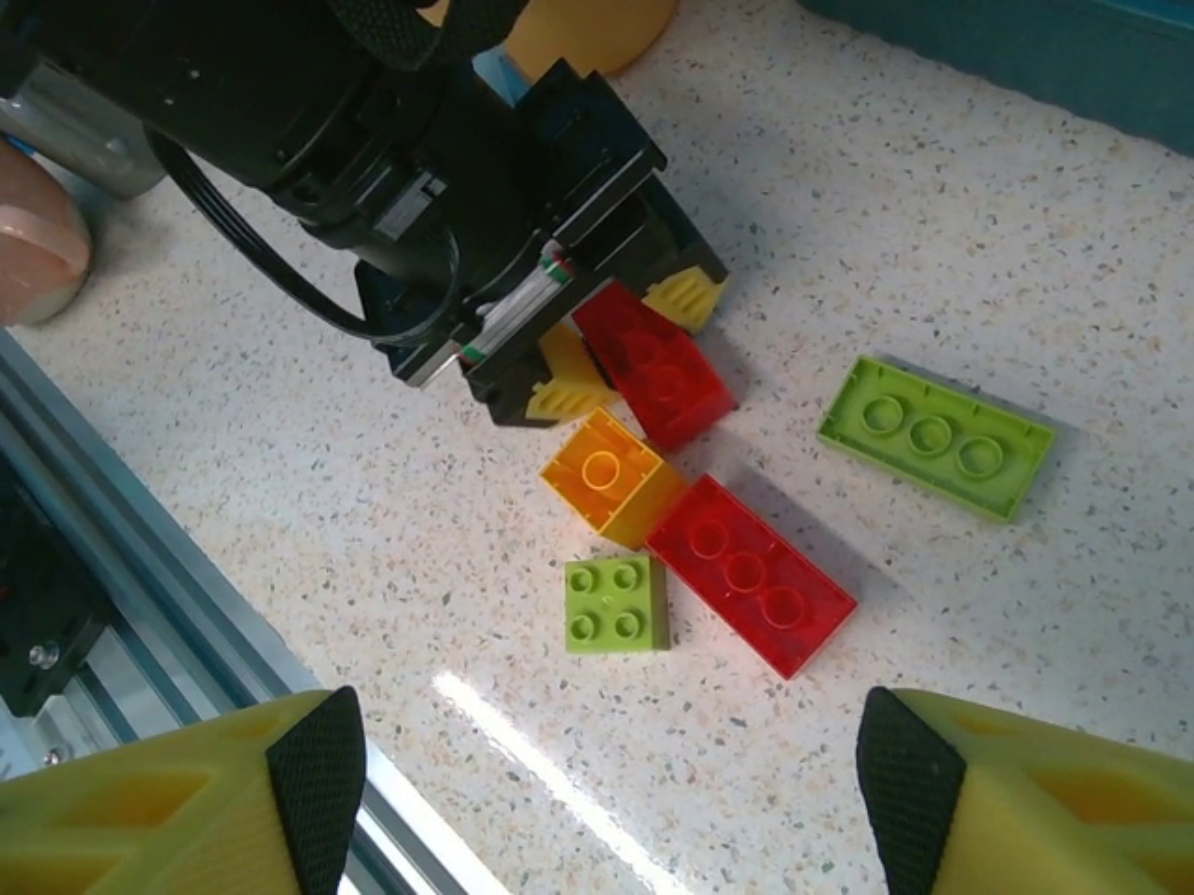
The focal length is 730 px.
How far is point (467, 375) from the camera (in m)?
0.212
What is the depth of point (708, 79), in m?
0.316
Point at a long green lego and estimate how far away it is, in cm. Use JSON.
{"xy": [937, 433], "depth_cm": 23.3}
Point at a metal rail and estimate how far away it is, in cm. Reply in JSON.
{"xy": [111, 541], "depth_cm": 38.3}
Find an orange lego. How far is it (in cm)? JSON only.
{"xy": [609, 472], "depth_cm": 23.9}
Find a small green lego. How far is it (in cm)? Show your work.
Position in the image: (616, 599)
Endpoints: (566, 604), (665, 601)
Span in pixels = sqrt((665 - 566)^2 + (604 - 601)^2) = 99 px
Real span: about 3.4 cm
Distance from the camera = focal length * real span / span in pixels = 730 * 3.4 / 99 = 25.1 cm
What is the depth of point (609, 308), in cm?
27.7
